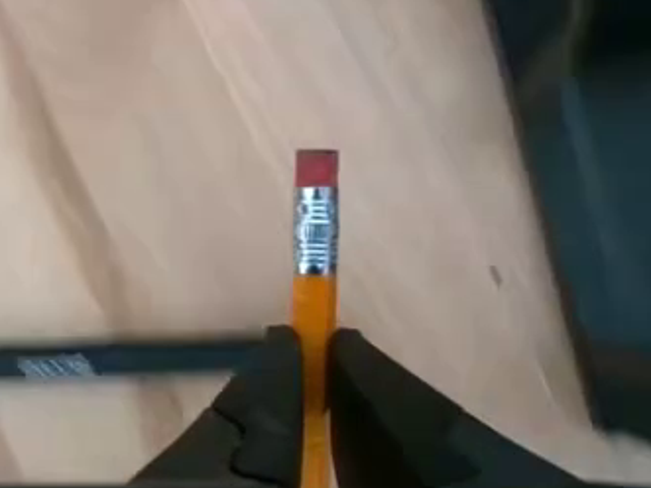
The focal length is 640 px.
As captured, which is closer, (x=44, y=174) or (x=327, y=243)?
(x=327, y=243)

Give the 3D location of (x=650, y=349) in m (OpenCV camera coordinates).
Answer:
(0.074, 0.024, 0.156)

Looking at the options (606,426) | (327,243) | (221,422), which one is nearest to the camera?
(221,422)

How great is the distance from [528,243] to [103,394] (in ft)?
0.38

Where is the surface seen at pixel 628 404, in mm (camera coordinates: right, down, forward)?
(68, 37, 154)

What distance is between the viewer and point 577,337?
0.521 ft

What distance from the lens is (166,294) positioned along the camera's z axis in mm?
164

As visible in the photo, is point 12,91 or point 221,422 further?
point 12,91

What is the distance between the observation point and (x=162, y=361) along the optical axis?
15.6cm

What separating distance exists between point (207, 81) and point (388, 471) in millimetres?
126

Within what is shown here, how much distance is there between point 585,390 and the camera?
0.16 metres

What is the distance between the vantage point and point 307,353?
10.0cm

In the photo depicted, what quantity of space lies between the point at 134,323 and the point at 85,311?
14mm

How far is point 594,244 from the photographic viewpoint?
15.9 cm

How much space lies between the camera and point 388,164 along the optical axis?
166mm

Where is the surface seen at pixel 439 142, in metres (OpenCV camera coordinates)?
(0.028, -0.026, 0.167)

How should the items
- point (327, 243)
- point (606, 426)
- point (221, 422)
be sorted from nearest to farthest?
1. point (221, 422)
2. point (327, 243)
3. point (606, 426)

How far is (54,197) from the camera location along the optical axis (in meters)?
0.17

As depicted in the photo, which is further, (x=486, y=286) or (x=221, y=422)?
(x=486, y=286)

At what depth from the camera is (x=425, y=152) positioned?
0.547 feet

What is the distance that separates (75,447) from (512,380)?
0.368ft

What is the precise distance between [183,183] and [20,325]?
0.06 metres

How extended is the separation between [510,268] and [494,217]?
0.043 ft
